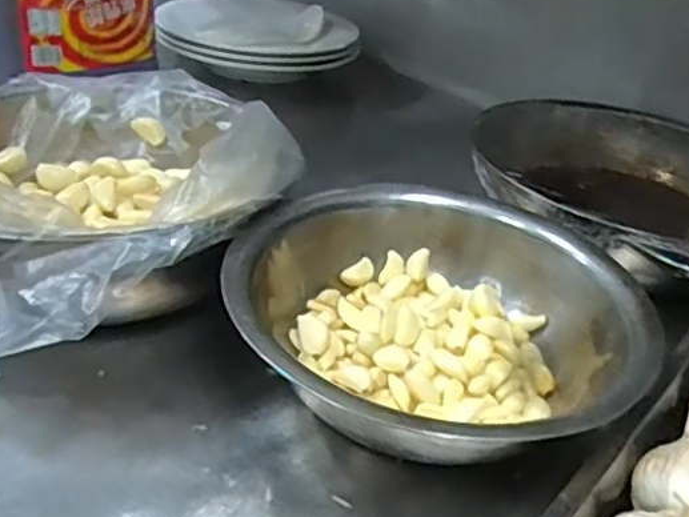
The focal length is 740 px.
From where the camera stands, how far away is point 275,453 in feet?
1.559

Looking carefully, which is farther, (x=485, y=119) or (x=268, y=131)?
(x=485, y=119)

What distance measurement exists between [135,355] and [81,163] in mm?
210

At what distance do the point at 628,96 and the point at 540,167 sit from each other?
377 millimetres

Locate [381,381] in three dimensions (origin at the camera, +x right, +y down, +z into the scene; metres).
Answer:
(0.025, 0.081, 0.500)

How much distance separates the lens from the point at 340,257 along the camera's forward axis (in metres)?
0.593

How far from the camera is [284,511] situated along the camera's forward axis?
17.04 inches

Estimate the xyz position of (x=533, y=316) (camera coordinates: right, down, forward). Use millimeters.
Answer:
(145, 44, 570)

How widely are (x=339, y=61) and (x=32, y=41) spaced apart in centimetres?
44.4

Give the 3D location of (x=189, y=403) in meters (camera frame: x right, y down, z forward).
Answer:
(-0.101, 0.095, 0.502)

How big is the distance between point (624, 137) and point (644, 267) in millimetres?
186

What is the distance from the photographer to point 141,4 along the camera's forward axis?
91.4 cm

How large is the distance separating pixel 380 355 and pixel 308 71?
2.354 ft

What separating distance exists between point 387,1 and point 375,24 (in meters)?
0.045

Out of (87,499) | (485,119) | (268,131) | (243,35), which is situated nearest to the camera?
(87,499)

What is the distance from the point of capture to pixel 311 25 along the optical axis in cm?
115.0

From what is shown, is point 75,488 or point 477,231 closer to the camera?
point 75,488

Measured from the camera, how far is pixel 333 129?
119.4cm

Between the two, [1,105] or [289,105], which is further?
[289,105]

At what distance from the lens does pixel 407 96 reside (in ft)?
3.894

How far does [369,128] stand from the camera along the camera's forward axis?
3.947 feet

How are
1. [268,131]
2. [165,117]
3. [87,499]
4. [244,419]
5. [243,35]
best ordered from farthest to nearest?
[243,35]
[165,117]
[268,131]
[244,419]
[87,499]

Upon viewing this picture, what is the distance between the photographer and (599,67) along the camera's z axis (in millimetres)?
1067
